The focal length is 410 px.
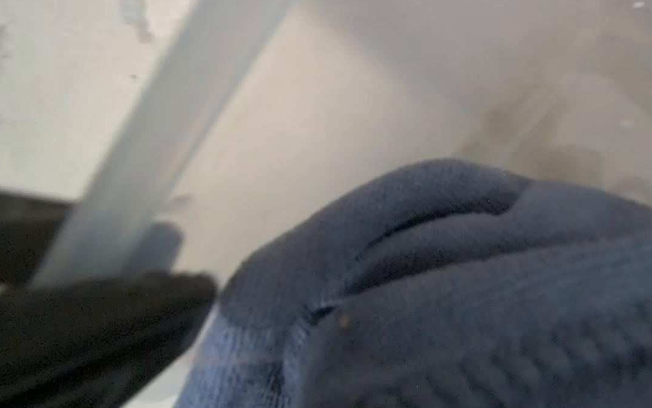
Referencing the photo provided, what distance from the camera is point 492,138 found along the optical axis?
0.127 metres

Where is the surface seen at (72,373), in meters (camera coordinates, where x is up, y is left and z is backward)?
(-0.025, 0.040, -0.074)

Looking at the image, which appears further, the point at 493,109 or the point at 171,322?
the point at 493,109

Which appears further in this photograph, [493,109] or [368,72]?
[368,72]

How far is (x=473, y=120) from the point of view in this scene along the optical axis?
130mm

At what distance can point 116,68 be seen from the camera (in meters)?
0.197

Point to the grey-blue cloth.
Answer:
[493,338]

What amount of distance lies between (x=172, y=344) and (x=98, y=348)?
0.057ft

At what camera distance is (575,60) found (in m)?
0.114

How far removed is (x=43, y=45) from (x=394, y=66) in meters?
0.183

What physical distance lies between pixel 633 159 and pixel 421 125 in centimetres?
6.5

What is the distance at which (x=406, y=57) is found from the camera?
14.1 cm

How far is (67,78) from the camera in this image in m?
0.211

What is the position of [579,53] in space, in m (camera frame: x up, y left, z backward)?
(0.043, -0.078, -0.114)

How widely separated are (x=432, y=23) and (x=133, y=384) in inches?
5.04

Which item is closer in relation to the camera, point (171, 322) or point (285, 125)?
point (171, 322)

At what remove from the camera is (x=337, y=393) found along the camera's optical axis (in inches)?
2.87

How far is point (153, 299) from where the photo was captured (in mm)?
88
